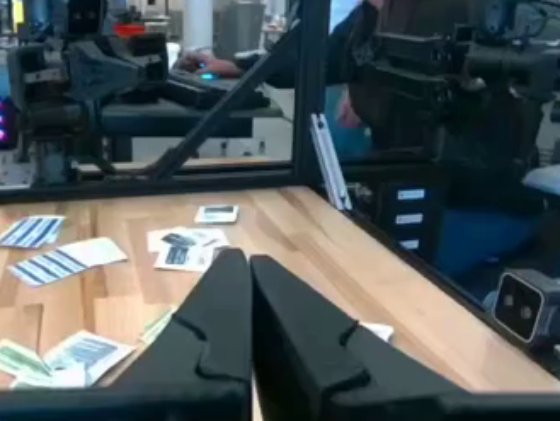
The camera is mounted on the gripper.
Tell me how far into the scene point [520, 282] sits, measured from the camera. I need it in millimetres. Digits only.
421
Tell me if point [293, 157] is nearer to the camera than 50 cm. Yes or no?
no
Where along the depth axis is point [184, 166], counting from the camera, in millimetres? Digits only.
754
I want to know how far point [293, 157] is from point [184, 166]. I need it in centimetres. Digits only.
15.3
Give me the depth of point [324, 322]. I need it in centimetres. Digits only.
7.8
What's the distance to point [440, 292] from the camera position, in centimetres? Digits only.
46.3
